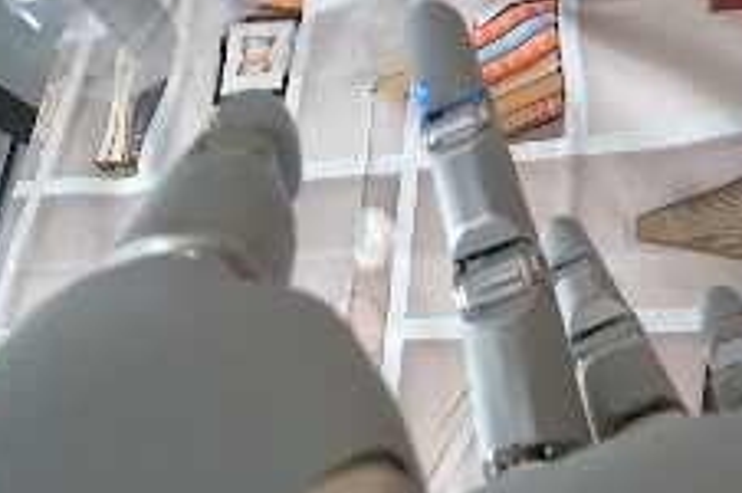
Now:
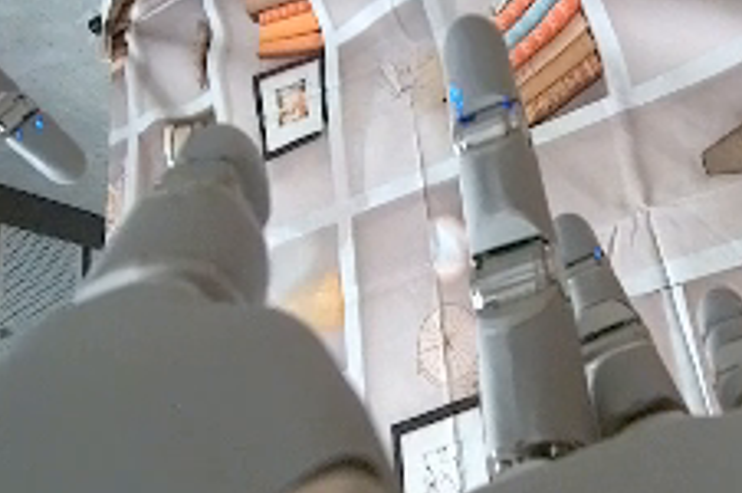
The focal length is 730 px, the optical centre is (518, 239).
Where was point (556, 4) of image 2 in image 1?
[535, 37]
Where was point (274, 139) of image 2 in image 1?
[229, 85]
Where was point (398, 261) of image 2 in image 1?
[319, 239]
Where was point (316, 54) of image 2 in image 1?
[293, 14]
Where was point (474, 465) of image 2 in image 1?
hidden
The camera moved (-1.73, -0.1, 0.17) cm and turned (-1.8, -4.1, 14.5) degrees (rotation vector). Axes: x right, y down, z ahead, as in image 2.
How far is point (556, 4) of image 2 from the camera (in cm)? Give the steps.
In image 1: (535, 37)
Lens distortion: small, but non-square pixels can throw off triangulation
Estimated depth ≈ 67.8 cm
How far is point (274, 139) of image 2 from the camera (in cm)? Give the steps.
In image 1: (229, 85)
Lens distortion: small, but non-square pixels can throw off triangulation
Estimated depth ≈ 80.8 cm
